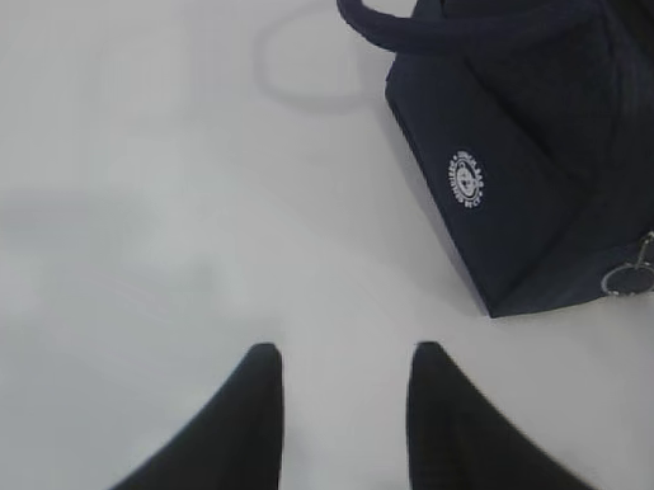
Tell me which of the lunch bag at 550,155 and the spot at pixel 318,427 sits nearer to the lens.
The lunch bag at 550,155.
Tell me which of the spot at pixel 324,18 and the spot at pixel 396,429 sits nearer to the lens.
The spot at pixel 396,429.
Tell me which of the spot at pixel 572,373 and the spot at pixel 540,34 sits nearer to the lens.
The spot at pixel 540,34.
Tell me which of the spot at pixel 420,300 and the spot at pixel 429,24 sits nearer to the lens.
The spot at pixel 429,24.
